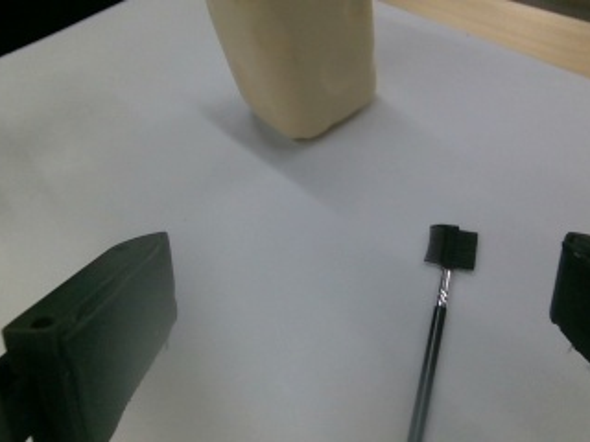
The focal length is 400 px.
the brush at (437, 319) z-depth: 184 mm.
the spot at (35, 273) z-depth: 262 mm.
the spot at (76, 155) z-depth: 330 mm.
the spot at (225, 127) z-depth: 311 mm.
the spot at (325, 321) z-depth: 199 mm.
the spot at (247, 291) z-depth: 219 mm.
